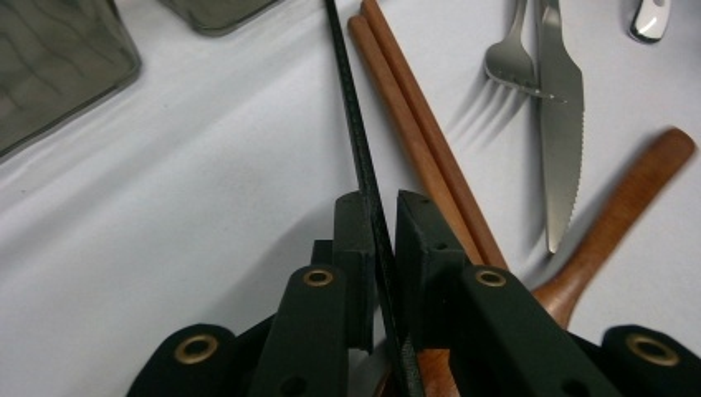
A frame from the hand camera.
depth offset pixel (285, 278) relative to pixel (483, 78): -0.047 meters.
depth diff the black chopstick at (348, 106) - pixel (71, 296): 0.039 meters.
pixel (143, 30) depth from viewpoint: 0.143 meters.
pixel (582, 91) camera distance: 0.159 meters.
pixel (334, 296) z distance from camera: 0.065 meters.
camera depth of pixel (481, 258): 0.104 meters.
